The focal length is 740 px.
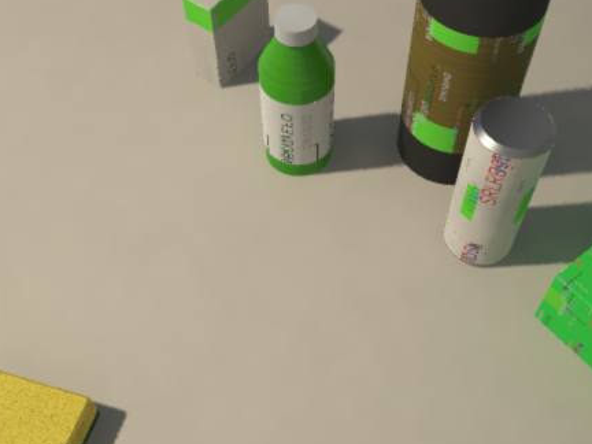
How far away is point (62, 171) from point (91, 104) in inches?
3.03

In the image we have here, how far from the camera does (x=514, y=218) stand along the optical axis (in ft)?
1.69

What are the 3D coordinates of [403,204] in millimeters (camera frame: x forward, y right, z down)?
(601, 87, -14)

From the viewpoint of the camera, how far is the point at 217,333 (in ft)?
1.76

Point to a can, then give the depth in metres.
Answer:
[498,177], 0.477 metres

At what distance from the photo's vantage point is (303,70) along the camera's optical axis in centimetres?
53.4

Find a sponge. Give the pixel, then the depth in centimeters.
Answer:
(3, 430), 47.2 centimeters

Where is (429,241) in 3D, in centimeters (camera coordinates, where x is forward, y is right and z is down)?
(58.0, 10.5, 1.6)

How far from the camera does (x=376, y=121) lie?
0.65 metres

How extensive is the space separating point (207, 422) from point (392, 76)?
14.13 inches

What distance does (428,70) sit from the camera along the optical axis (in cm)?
53.0

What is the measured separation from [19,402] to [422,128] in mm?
348

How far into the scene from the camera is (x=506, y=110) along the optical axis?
47.6 centimetres

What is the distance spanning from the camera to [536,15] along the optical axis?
1.581 ft

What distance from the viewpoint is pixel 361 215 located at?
0.60 metres
